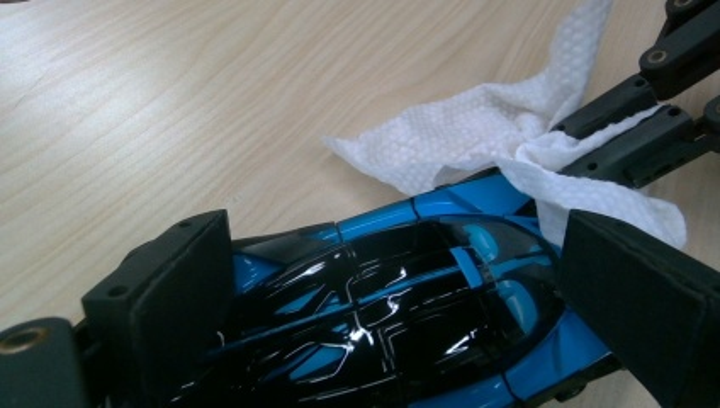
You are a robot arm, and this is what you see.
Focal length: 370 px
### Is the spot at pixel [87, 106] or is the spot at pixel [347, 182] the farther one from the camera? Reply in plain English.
It's the spot at pixel [87, 106].

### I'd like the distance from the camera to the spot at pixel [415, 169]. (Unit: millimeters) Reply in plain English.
Depth: 133 mm.

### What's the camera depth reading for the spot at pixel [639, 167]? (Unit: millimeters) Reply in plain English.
It's roughly 120 mm from the lens.

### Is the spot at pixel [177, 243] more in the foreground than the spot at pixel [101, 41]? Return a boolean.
True

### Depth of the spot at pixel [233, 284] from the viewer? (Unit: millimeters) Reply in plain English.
Somewhere near 88 mm.

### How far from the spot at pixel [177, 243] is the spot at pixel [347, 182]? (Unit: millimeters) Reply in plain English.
Roughly 86 mm in a straight line.

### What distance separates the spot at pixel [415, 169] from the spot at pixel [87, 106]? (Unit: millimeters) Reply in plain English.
My estimate is 158 mm.

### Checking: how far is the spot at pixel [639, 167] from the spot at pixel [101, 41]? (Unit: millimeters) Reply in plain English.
approx 262 mm

